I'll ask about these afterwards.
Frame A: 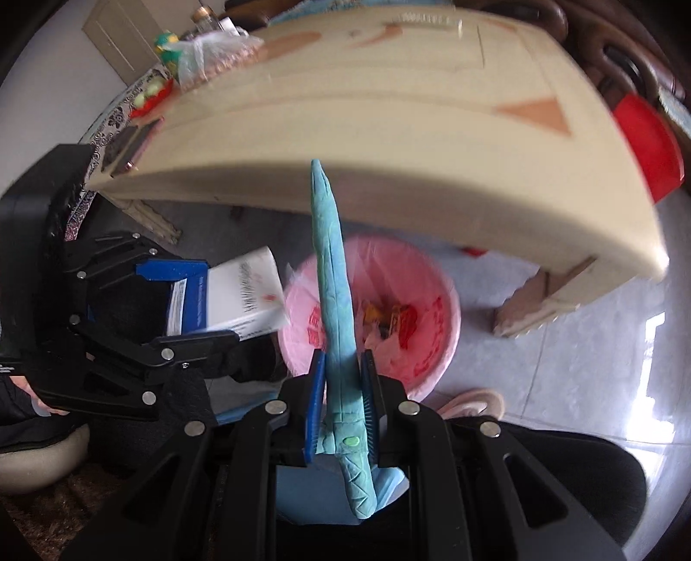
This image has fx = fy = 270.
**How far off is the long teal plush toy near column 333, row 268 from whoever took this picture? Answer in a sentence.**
I'd say 13.4 cm.

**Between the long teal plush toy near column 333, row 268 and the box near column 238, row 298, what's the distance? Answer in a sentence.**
The distance is about 7.0 cm.

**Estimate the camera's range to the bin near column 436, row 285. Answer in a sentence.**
The camera is 36.8 cm from the bin near column 436, row 285.

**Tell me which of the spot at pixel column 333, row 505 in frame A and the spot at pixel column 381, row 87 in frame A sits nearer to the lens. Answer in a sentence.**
The spot at pixel column 381, row 87 in frame A is closer to the camera.

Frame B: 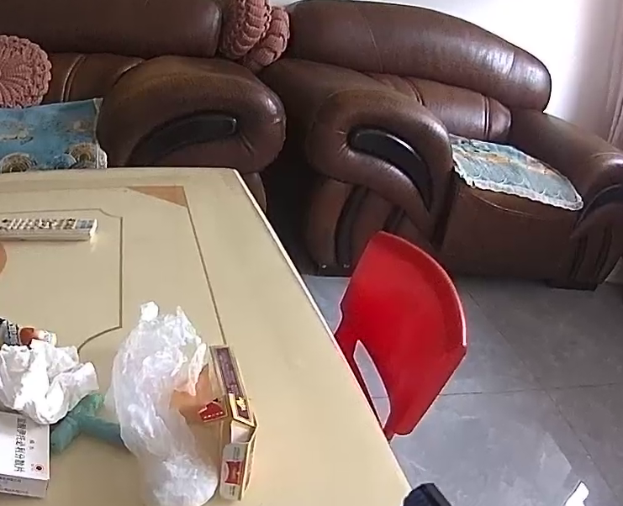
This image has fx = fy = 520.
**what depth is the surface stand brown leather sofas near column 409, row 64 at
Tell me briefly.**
Around 206.4 cm.

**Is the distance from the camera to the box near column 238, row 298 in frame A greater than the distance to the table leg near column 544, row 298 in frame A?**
no

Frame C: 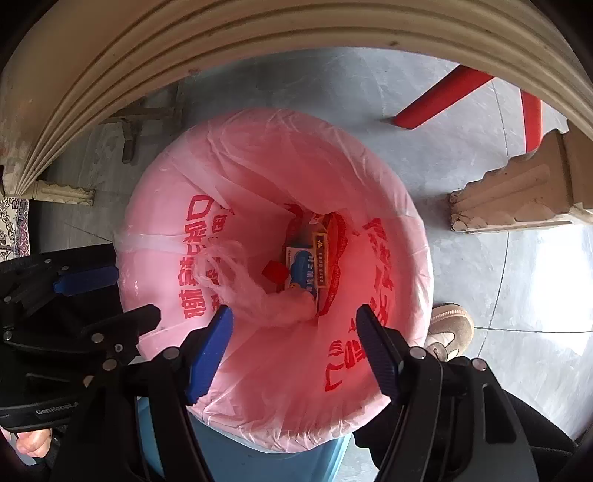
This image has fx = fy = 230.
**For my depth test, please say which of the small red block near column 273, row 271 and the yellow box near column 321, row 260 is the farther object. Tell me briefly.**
Looks like the small red block.

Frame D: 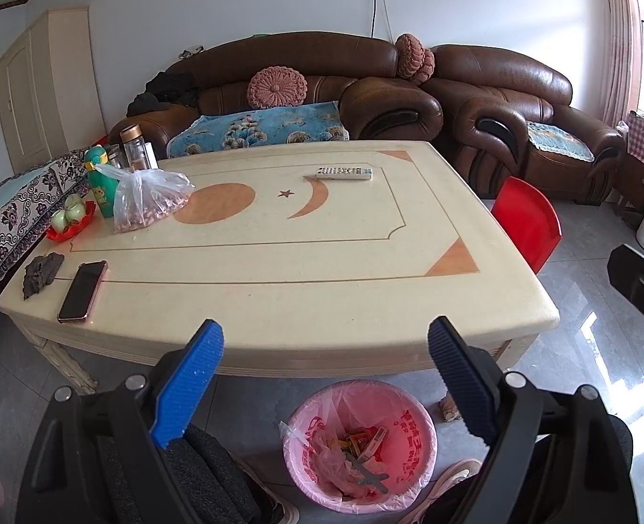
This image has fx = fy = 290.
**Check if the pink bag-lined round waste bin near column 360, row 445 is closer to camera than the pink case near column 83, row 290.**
no

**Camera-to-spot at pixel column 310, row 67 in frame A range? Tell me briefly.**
Close to 30.4 cm.

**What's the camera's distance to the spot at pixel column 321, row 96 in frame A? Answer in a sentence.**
It's roughly 25.9 cm from the lens.

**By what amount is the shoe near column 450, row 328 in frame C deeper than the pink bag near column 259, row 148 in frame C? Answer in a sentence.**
That's about 11.6 cm.

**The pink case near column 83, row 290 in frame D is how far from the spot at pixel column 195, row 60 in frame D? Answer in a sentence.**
My estimate is 192.2 cm.

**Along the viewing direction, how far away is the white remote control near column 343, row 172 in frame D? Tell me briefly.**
71.1 cm from the camera.

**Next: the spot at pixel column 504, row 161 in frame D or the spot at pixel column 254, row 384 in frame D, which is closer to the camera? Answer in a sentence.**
The spot at pixel column 254, row 384 in frame D is nearer the lens.

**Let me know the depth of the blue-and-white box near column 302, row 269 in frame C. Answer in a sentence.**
It's about 37.9 cm away.

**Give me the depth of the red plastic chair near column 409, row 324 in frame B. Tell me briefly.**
Around 68.1 cm.

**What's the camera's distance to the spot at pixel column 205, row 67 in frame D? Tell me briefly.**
Somewhere near 157.4 cm.

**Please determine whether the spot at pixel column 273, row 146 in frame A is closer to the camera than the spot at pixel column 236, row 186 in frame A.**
yes

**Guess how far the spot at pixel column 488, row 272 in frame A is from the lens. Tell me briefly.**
Around 60.5 cm.

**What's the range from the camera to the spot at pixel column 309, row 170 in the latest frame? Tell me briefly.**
About 77.6 cm.

